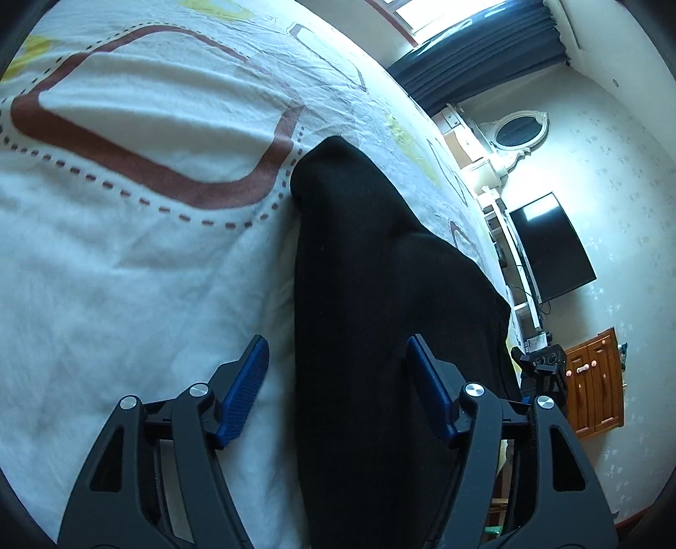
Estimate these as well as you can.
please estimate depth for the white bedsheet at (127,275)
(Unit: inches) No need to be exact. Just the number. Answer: 3
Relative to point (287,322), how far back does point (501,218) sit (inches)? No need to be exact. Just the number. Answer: 65
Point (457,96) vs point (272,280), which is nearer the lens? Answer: point (272,280)
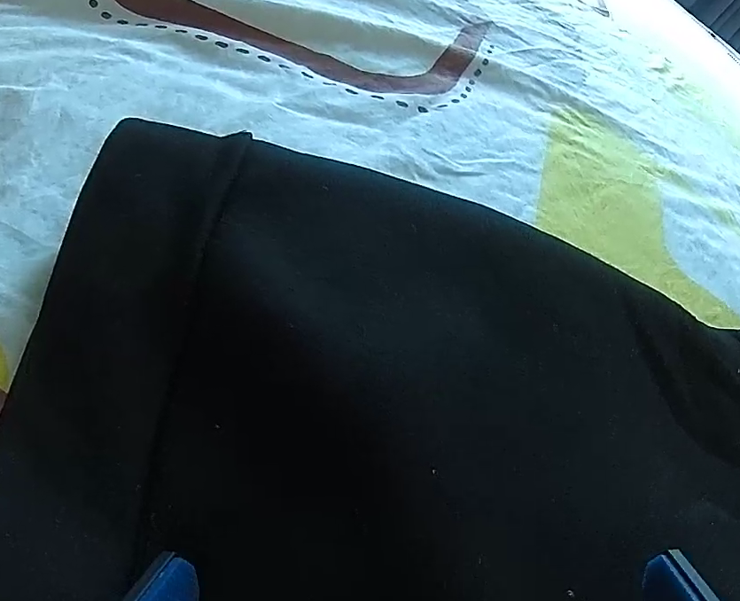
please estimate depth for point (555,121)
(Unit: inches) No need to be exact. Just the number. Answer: 12
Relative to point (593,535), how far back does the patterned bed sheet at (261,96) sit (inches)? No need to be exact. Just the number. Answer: 4
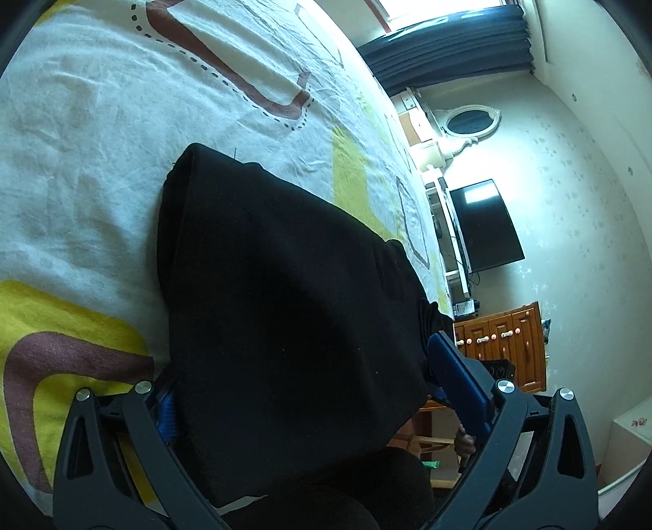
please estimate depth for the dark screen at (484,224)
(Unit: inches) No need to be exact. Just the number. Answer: 70
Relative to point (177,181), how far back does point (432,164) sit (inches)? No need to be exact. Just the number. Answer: 85
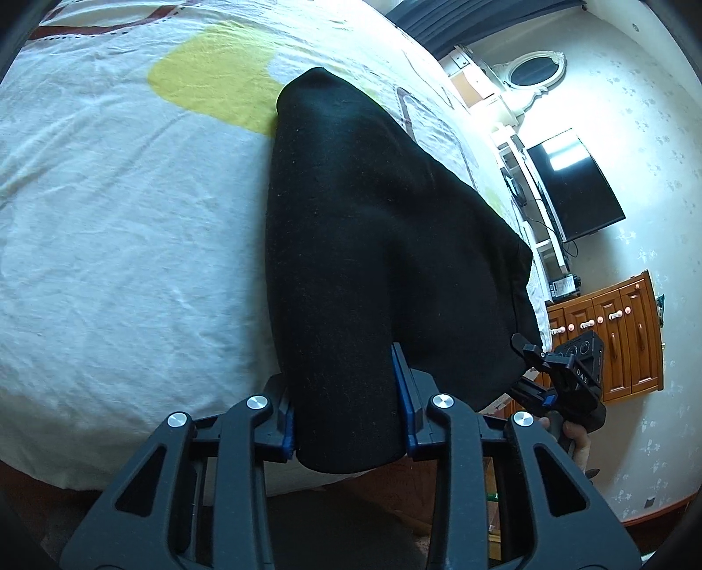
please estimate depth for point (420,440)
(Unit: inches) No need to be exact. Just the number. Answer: 3
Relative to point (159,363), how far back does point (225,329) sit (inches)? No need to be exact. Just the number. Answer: 1
